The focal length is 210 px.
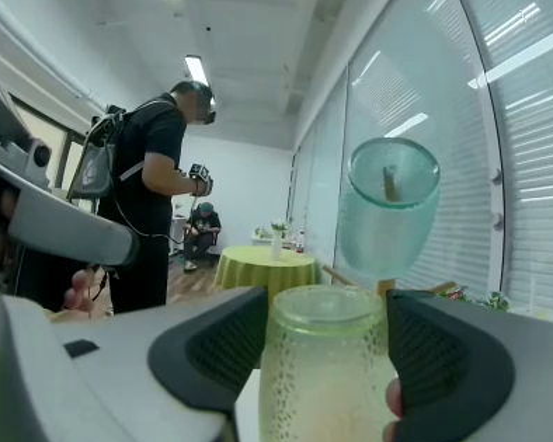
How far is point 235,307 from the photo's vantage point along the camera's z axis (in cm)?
8.0

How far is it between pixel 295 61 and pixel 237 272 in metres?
2.932

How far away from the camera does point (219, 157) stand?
13.778 ft

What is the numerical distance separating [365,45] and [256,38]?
2.066 meters

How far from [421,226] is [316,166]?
217.5 centimetres

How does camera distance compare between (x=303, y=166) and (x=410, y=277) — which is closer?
(x=410, y=277)

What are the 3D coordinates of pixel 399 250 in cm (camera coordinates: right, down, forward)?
(7.7, 2.1, 12.2)

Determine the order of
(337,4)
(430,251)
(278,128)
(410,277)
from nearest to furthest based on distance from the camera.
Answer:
(430,251) → (410,277) → (337,4) → (278,128)

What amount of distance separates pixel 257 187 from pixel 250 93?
1.867 meters

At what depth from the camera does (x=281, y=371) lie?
0.281 feet

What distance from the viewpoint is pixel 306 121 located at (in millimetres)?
2999

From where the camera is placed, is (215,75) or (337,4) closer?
(337,4)

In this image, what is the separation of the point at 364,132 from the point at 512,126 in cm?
86.8

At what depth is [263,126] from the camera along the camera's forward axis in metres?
4.190

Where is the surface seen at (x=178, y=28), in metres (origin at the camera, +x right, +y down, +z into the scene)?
(-1.484, -2.473, 2.151)

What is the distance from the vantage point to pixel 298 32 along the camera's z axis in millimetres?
2054

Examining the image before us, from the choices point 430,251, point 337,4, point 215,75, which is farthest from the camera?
point 215,75

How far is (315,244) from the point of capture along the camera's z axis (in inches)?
74.75

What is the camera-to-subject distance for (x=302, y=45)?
7.383ft

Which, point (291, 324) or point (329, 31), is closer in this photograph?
point (291, 324)

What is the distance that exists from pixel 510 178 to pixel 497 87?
0.818ft

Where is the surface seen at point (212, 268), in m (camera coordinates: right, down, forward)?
(-1.088, 0.815, 3.699)

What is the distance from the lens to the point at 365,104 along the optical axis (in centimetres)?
106.2
